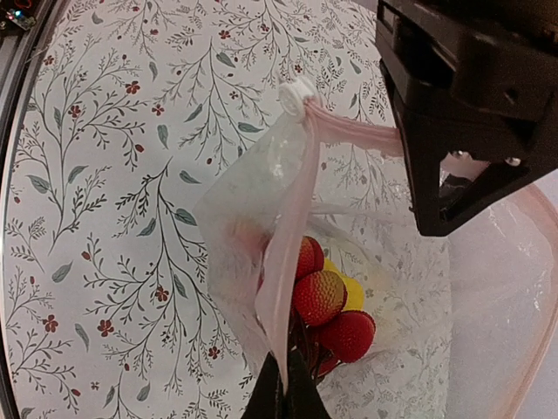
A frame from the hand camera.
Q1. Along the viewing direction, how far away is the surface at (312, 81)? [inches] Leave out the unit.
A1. 17.3

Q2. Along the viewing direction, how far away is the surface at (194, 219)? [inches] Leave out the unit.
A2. 12.7

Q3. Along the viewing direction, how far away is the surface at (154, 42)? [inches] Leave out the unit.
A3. 13.2

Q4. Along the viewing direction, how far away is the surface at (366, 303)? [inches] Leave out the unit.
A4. 16.0

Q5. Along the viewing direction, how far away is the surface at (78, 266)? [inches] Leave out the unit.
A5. 10.1

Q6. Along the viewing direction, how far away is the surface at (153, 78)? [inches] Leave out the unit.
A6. 12.9

